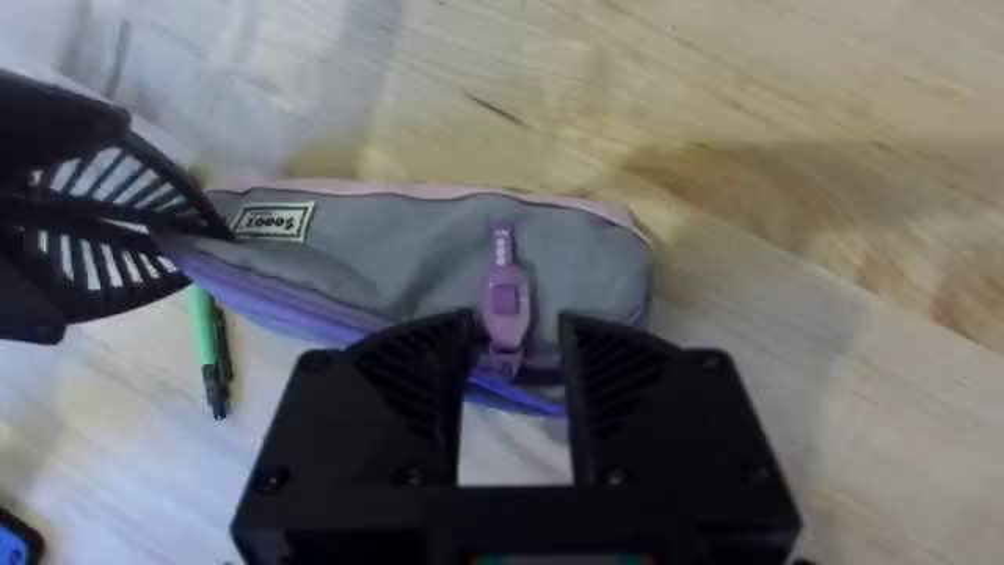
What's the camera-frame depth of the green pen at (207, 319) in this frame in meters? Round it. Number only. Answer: 0.33
